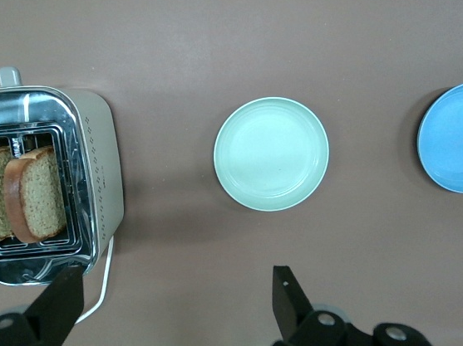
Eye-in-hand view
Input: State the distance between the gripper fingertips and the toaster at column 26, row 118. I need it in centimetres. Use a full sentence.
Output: The distance from the fingertips to the toaster at column 26, row 118 is 30.2cm.
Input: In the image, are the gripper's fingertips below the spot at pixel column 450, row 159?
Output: Yes.
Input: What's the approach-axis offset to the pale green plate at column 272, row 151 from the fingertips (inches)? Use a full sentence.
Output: In the gripper's forward direction, the gap from the tips to the pale green plate at column 272, row 151 measures 16.1in.
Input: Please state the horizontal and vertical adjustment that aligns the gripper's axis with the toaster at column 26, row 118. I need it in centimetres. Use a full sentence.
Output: The alignment correction needed for the toaster at column 26, row 118 in the gripper's frame is 19.3cm left and 8.1cm up.
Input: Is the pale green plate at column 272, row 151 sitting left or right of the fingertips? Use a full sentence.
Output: To bring the tool in line with the pale green plate at column 272, row 151, nudge it right.
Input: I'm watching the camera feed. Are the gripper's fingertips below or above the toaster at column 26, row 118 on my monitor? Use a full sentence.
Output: The gripper's fingertips appear below the toaster at column 26, row 118 in the image.
